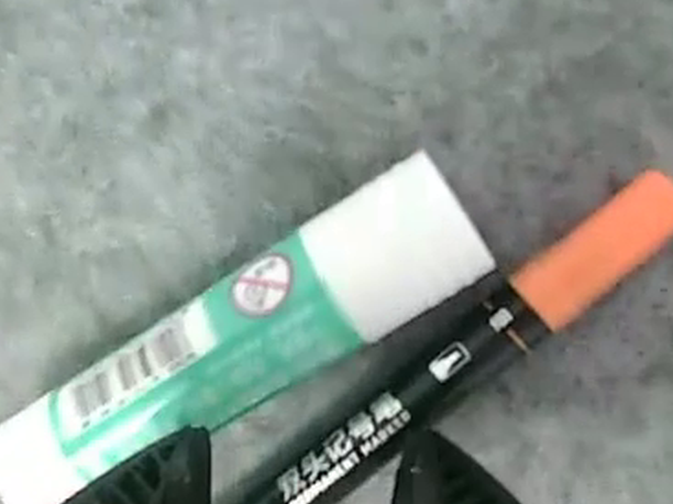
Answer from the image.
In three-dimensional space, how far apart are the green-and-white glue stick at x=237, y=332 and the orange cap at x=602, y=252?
distance from the green-and-white glue stick at x=237, y=332 to the orange cap at x=602, y=252 is roughly 54 mm
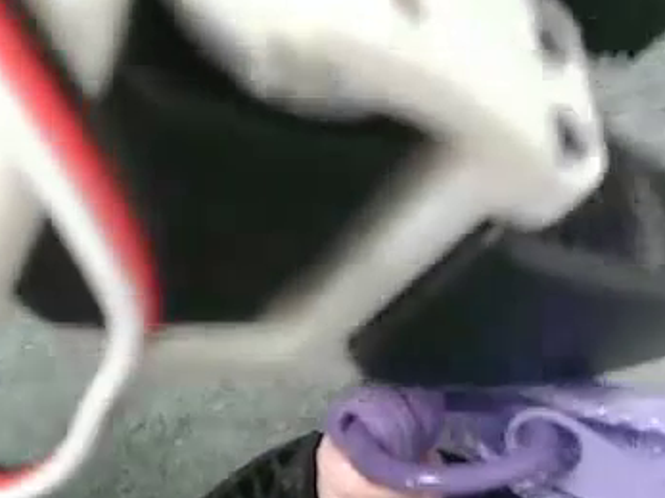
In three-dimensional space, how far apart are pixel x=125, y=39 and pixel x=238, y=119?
distance from pixel x=125, y=39 to pixel x=238, y=119 is roughly 9 mm
